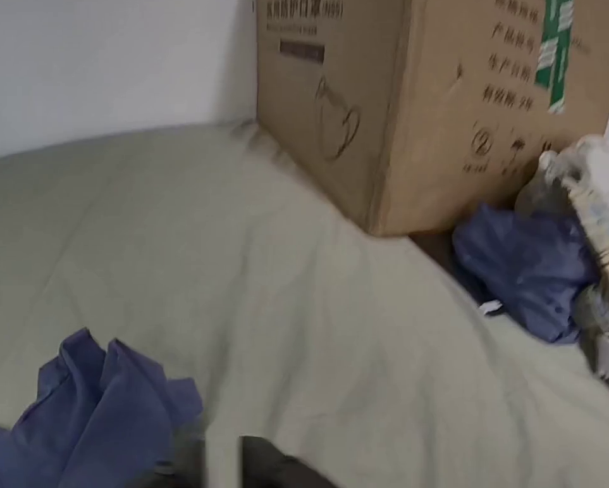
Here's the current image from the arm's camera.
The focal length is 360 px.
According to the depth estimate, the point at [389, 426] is 248 mm from the camera.
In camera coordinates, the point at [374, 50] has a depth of 404 mm.
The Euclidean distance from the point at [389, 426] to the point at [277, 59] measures 710 mm.
